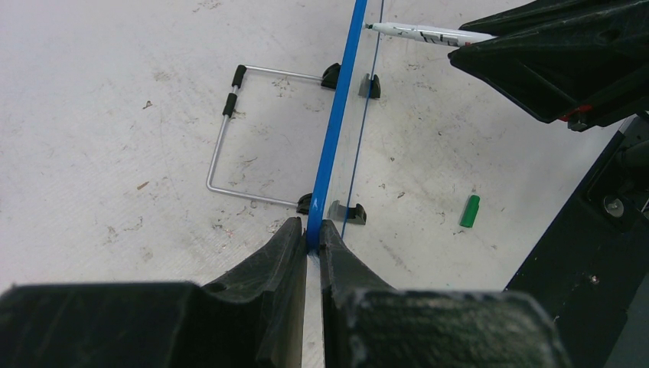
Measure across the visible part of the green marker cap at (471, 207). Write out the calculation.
Real span ≈ 4.2 cm
Endpoints: (464, 227), (476, 195)
Span in the image = √((476 − 464)² + (227 − 195)²) = 34 px
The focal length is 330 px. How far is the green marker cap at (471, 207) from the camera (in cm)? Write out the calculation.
Distance from the camera = focal length × real span ÷ span in the image = 330 × 4.2 ÷ 34 = 40.8 cm
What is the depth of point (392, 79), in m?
0.431
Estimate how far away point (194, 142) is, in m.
0.357
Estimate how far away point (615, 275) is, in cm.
40.1
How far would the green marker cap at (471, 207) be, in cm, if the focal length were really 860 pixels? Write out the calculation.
Distance from the camera = focal length × real span ÷ span in the image = 860 × 4.2 ÷ 34 = 106.2 cm
